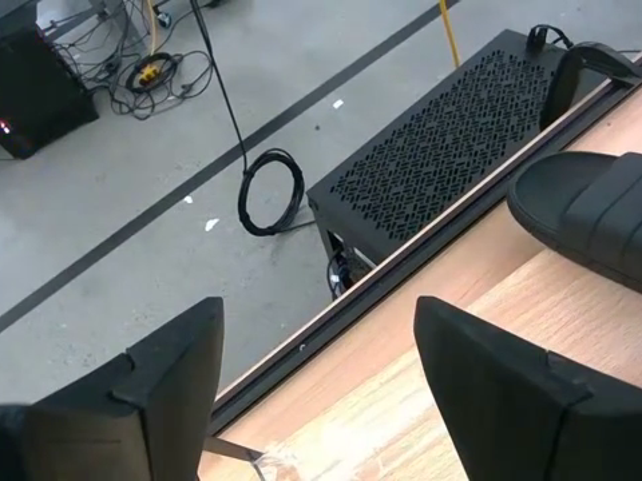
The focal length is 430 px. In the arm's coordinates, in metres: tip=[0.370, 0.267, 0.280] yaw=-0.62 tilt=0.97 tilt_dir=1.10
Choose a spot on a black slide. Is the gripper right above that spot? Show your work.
Black slide: pixel (615, 209)
Where the gripper would land: (376, 470)
Error right in the picture ≈ 0.191 m
Error up in the picture ≈ 0.147 m
Picture right, in the arm's axes = (cos(yaw), sin(yaw)) = (cos(-0.62), sin(-0.62)) = (0.814, -0.581)
Picture up, in the arm's axes = (-sin(yaw), cos(yaw)) = (0.581, 0.814)
Move = error right · picture right + error up · picture up = 0.191 · (0.814, -0.581) + 0.147 · (0.581, 0.814) = (0.241, 0.009) m
Goal = tip + move = (0.370, 0.267) + (0.241, 0.009) = (0.611, 0.276) m
Distance to move = √(0.241² + 0.009²) = 0.241 m
Lined up (within 0.02 m)? 0.241 ≥ 0.02, so no
